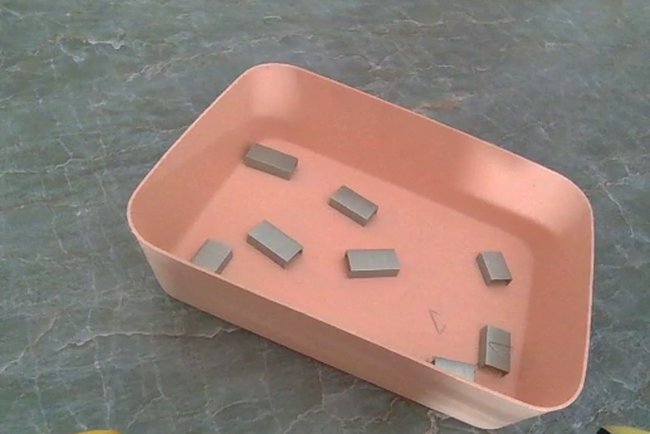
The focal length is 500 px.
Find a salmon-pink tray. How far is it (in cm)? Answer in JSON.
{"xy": [333, 345], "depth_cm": 18.4}
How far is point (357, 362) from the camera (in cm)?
19.1
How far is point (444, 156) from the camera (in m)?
0.254
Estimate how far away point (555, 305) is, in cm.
22.4
